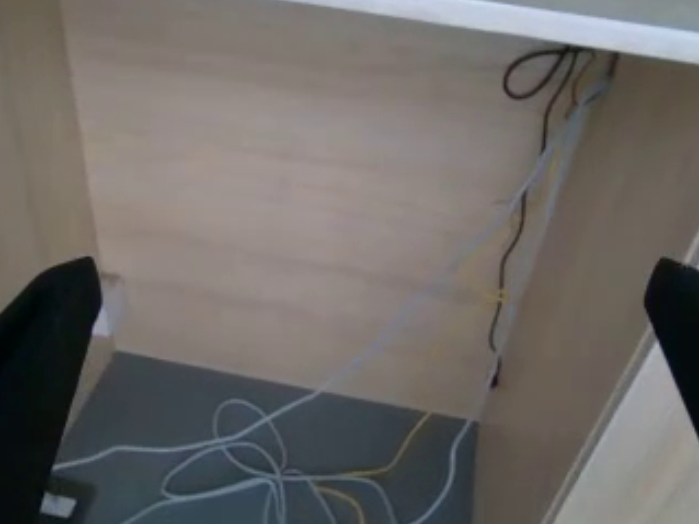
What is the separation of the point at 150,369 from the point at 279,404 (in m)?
0.274

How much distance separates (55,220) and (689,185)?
2.947 ft

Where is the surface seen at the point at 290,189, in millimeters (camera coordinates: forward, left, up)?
(1169, 93, 112)

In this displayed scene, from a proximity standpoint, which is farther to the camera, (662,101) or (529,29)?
(662,101)

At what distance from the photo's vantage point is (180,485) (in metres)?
1.287

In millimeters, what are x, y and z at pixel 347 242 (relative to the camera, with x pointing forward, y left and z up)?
(1214, 3, 30)

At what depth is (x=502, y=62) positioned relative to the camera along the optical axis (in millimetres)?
997

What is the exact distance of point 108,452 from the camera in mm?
1319

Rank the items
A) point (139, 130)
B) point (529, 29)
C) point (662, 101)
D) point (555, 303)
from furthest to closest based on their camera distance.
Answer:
point (139, 130) > point (555, 303) > point (662, 101) > point (529, 29)

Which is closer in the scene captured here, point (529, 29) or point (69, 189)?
point (529, 29)

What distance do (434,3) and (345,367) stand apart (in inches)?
39.76

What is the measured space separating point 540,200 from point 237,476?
2.333 ft

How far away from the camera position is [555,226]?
105.5cm

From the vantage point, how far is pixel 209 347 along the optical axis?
143.2 cm

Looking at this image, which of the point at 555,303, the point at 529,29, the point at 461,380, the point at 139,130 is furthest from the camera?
the point at 461,380

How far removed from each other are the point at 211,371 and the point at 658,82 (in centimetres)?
100.7

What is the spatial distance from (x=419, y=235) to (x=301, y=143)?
0.240 m

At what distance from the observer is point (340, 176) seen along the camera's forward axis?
1.140 meters

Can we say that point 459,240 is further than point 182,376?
No

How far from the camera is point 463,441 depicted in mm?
1380

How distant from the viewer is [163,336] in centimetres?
143.4

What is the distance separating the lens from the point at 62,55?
106.3 centimetres

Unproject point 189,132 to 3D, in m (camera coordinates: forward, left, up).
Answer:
(1.132, 0.245, 0.197)
